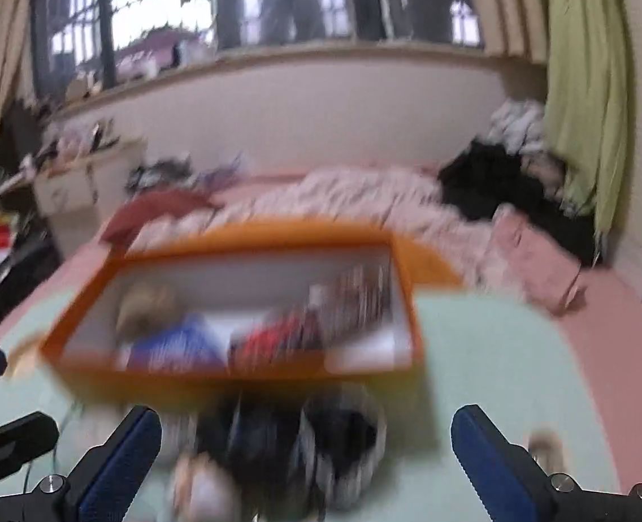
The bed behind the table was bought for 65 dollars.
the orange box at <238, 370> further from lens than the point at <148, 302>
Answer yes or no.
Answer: No.
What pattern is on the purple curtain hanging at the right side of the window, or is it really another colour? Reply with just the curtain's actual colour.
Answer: Green
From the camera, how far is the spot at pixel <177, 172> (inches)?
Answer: 54.5 inches.
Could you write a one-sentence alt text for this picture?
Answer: An open box of small items sits on a pale green table in front of an unmade pink bed beneath a wide window.
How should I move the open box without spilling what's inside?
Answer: Keep it level and hold opposite sides.
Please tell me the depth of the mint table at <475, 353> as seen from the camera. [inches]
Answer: 9.2 inches.
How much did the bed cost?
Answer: 65 dollars
